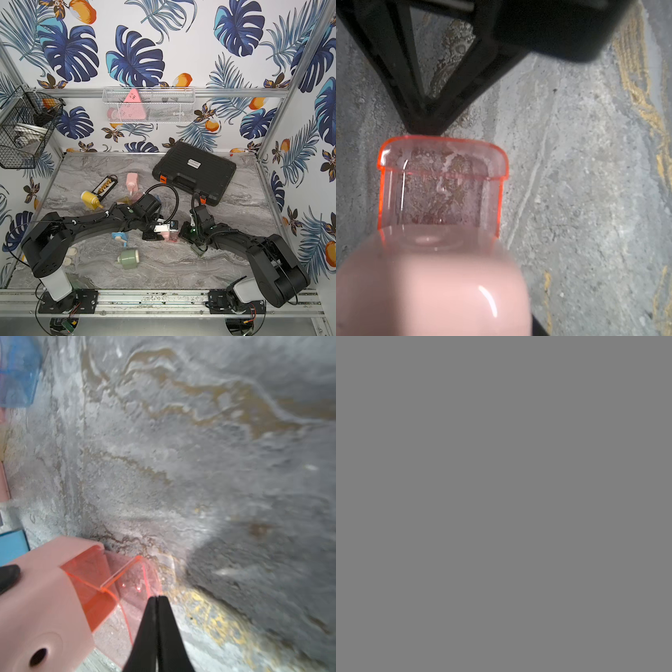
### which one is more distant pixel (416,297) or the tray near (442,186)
the tray near (442,186)

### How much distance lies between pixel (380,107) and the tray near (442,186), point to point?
approx. 2.1 in

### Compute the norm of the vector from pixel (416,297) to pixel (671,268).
approx. 5.1 in

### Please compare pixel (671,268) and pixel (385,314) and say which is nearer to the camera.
pixel (385,314)

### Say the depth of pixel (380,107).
approx. 5.4 in

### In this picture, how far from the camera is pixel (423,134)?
approx. 5.3 in

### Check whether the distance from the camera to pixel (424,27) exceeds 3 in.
yes

